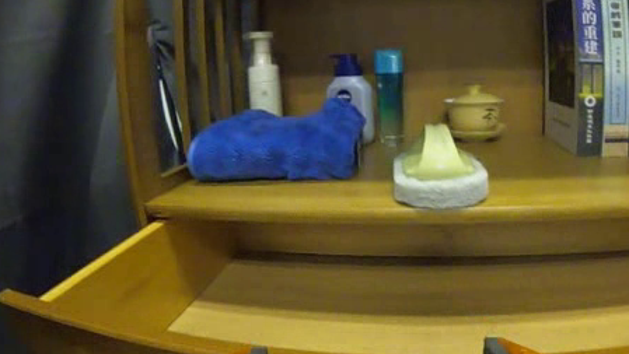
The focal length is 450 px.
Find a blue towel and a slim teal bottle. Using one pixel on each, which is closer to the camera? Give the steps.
Blue towel: pixel (259, 144), depth: about 43.2 cm
Slim teal bottle: pixel (391, 116), depth: about 64.5 cm
Comparison: 43.2 < 64.5
Answer: blue towel
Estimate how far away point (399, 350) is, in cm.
32.3
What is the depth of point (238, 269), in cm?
47.2
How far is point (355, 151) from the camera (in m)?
0.46
